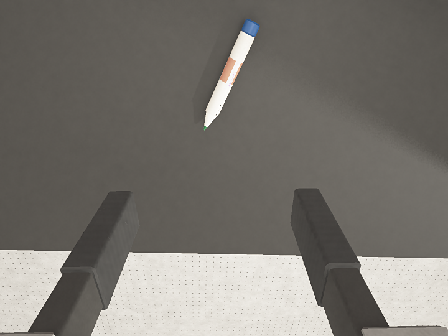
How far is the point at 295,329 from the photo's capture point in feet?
5.665

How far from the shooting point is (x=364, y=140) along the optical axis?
0.791 feet

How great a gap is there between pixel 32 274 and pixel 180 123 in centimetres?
162.3

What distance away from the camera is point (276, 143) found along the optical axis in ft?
0.789

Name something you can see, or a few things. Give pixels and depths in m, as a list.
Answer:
- pen (231, 69): 0.199 m

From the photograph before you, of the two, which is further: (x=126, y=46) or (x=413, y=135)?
(x=413, y=135)

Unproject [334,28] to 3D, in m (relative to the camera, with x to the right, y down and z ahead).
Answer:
(0.077, -0.097, 0.197)

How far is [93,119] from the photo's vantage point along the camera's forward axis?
226 mm

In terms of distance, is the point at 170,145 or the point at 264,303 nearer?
the point at 170,145

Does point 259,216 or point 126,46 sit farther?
point 259,216

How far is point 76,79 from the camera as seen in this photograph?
211mm

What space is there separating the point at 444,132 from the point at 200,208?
0.730 ft

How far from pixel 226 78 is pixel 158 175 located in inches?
4.19

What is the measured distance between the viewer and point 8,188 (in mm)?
258

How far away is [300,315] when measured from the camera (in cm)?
165.3

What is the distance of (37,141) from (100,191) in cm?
6.6

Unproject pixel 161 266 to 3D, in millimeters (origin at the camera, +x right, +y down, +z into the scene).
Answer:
(-310, 491, 1417)

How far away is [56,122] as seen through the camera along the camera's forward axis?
22.7cm
